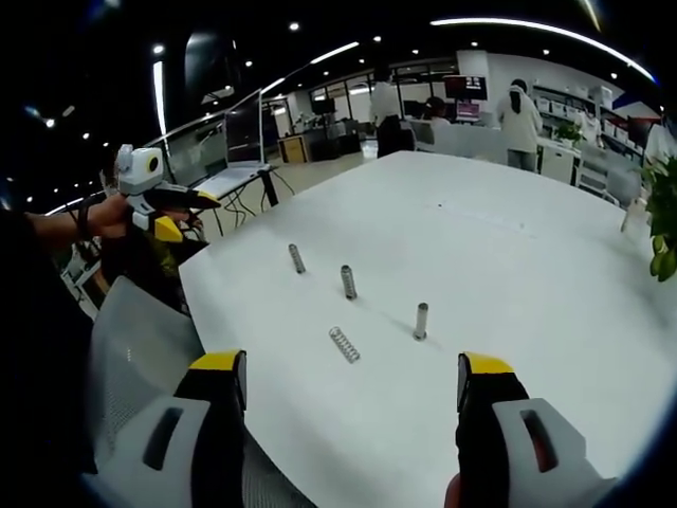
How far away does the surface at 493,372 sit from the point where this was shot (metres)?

0.079 m

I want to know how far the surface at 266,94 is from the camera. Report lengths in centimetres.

467.8 cm

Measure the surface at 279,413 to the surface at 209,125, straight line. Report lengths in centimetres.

676.9 cm

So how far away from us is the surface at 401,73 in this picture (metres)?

3.970 m

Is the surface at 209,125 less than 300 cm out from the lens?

No

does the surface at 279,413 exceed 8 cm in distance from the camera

Yes

